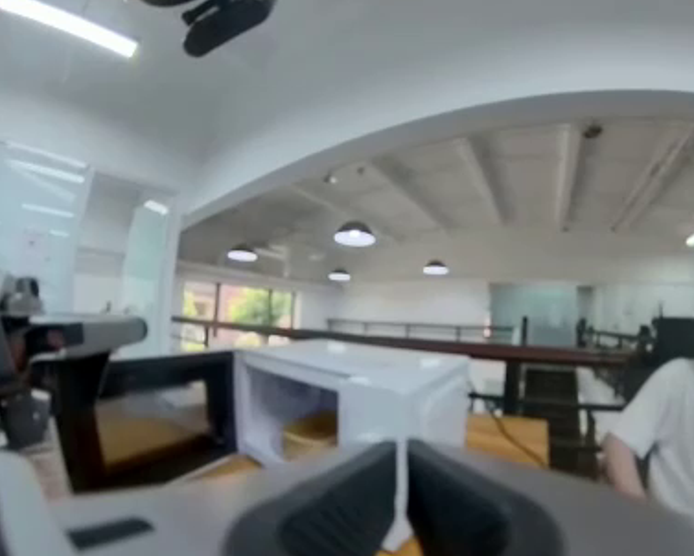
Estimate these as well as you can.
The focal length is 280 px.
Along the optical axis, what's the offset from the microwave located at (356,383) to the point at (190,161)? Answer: 2.78 m
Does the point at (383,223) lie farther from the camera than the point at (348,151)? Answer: Yes
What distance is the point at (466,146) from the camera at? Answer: 3.48 m
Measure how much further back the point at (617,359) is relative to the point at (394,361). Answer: 0.21 m
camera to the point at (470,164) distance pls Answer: 3.82 m
